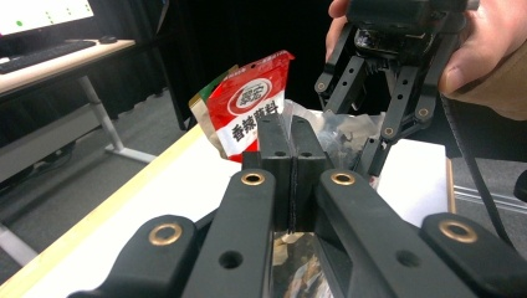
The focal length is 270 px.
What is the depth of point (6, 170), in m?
1.376
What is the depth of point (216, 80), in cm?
45.7
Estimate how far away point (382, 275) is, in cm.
4.7
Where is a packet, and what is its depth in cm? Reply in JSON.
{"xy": [247, 96], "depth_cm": 44.0}
